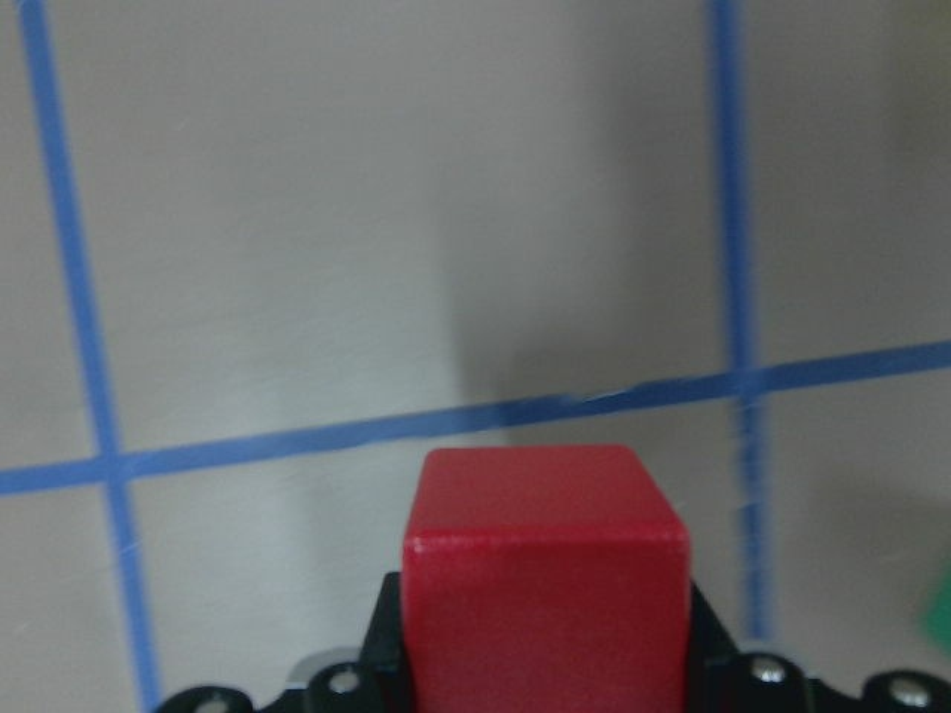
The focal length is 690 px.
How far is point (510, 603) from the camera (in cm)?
11.9
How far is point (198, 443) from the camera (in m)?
0.255
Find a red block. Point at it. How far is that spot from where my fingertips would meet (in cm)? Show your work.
Where the fingertips would meet: pixel (532, 606), depth ≈ 16.0 cm
Red block: pixel (546, 556), depth ≈ 11.9 cm
Ahead = object depth − fingertip depth = 11.9 − 16.0 = -4.1 cm
Right of the fingertips ≈ -0.1 cm
Down from the fingertips ≈ -2.3 cm
Total distance = √(ahead² + right² + down²) = √((-4.1)² + (-0.1)² + (-2.3)²) = 4.7 cm
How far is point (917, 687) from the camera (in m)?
0.101
